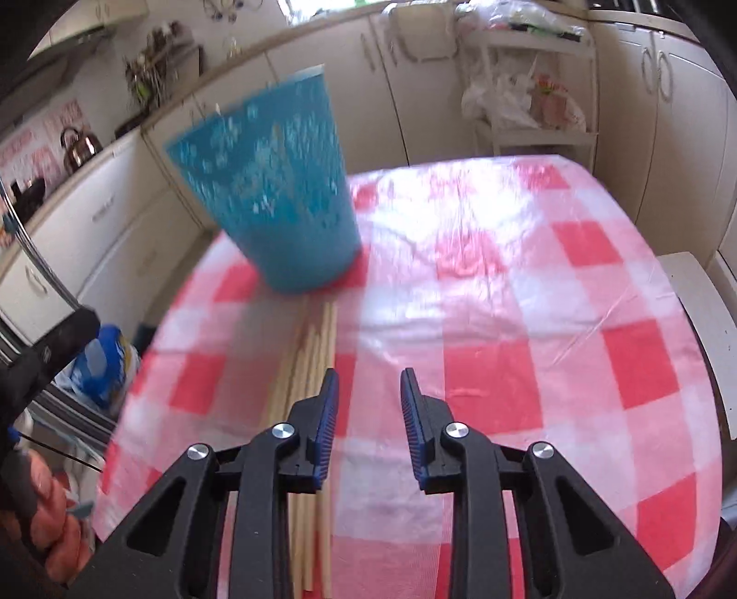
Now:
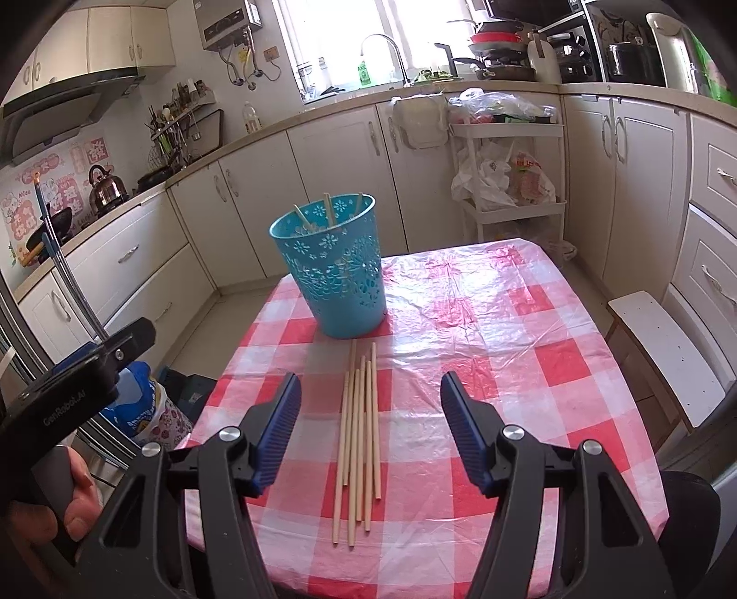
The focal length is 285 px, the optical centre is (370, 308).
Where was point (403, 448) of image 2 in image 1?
[359, 514]
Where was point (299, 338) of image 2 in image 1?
[235, 295]
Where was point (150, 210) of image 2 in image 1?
[124, 157]
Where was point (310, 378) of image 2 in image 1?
[236, 361]
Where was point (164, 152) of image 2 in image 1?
[142, 98]
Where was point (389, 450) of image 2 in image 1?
[336, 514]
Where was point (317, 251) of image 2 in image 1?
[210, 154]
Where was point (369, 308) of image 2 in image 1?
[327, 242]
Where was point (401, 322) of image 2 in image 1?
[381, 267]
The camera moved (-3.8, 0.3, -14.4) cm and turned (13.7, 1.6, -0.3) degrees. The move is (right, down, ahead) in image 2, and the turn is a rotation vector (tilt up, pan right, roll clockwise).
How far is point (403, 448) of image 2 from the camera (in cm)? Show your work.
Same point in image 1: (359, 514)
Lens distortion: too large to triangulate
Estimated depth ≈ 23.2 cm
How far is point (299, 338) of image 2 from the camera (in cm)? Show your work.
Same point in image 1: (235, 295)
Lens distortion: too large to triangulate
Estimated depth ≈ 39.1 cm
